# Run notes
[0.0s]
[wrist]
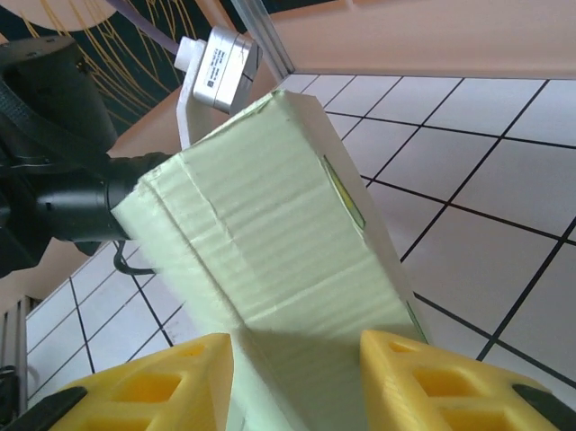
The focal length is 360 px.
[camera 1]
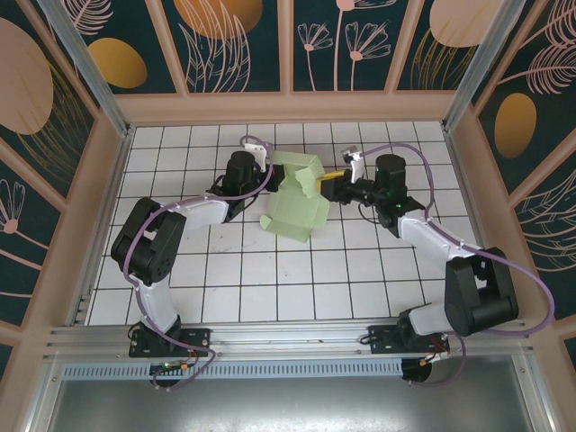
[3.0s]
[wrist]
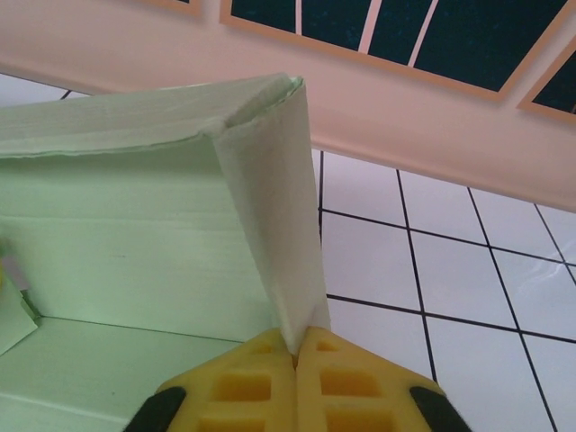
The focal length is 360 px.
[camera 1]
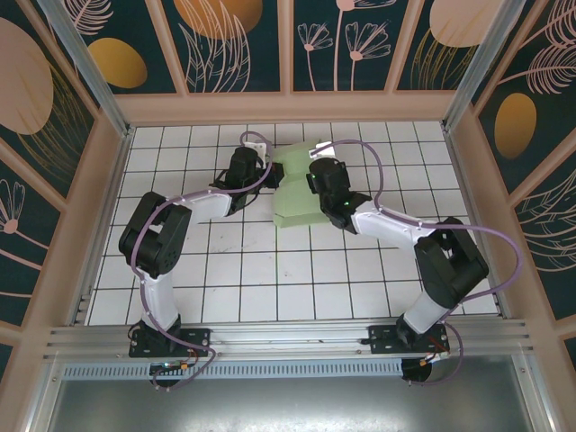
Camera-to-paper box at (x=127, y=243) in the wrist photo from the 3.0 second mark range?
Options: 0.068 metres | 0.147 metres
0.147 metres
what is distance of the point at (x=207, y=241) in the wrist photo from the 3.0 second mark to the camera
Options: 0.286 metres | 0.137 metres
0.137 metres
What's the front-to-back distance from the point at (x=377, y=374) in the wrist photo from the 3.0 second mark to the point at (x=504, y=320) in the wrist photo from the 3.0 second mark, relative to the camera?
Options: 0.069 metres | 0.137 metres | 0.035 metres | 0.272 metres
0.272 metres
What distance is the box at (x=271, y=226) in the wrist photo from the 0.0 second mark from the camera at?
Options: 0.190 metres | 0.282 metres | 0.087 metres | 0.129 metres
0.087 metres
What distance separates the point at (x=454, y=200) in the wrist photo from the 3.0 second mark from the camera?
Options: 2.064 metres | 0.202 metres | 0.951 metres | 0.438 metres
0.438 metres
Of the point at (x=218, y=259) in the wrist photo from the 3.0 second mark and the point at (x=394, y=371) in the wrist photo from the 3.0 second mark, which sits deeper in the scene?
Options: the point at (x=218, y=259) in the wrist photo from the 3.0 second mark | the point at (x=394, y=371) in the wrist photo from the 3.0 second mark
the point at (x=218, y=259) in the wrist photo from the 3.0 second mark
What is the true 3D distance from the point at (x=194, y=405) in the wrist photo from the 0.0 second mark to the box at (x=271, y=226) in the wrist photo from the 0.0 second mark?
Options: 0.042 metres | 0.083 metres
0.042 metres
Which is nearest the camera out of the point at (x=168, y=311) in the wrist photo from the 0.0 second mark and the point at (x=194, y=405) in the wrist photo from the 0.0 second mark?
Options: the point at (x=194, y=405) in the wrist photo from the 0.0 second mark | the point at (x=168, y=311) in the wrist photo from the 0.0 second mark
the point at (x=194, y=405) in the wrist photo from the 0.0 second mark
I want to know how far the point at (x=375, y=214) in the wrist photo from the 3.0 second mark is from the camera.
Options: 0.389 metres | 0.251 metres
0.389 metres
